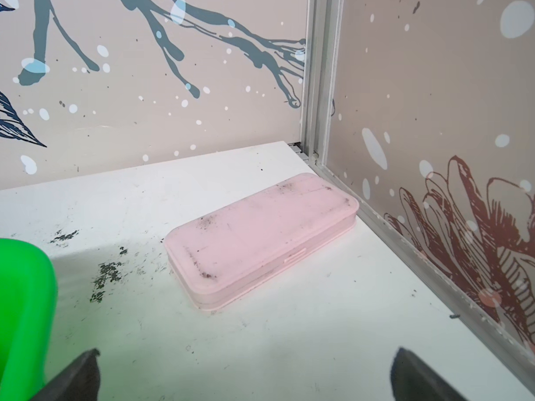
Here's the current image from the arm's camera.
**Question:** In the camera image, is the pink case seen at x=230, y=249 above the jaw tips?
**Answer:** Yes

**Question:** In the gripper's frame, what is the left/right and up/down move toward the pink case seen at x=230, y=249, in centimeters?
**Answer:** 1.4 centimeters left, 7.4 centimeters down

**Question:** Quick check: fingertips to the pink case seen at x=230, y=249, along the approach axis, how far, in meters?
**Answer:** Roughly 0.159 meters

